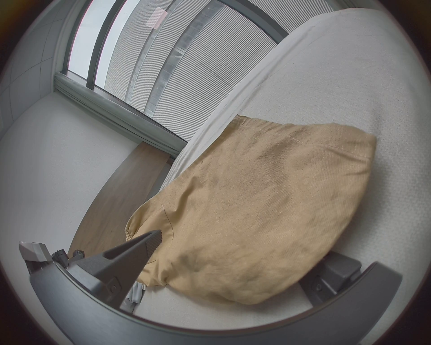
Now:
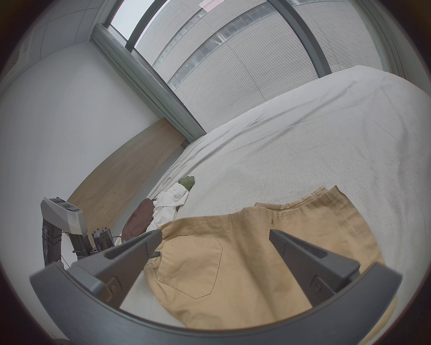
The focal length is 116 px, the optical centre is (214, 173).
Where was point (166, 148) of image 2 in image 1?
[153, 171]
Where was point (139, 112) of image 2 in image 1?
[117, 144]
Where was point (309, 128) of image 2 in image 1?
[281, 74]
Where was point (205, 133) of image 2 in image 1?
[186, 142]
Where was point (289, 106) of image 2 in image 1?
[254, 75]
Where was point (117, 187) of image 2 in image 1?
[112, 225]
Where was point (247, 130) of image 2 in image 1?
[218, 118]
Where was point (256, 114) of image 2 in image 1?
[226, 101]
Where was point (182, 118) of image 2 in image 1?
[159, 135]
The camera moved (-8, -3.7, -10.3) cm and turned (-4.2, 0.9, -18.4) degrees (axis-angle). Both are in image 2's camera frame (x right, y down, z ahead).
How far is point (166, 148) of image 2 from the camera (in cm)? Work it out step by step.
Same point in image 1: (153, 171)
Lens distortion: too large to triangulate
Depth ≈ 119.6 cm
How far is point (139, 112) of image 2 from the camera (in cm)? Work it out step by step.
Same point in image 1: (117, 144)
Lens distortion: too large to triangulate
Depth ≈ 111.3 cm
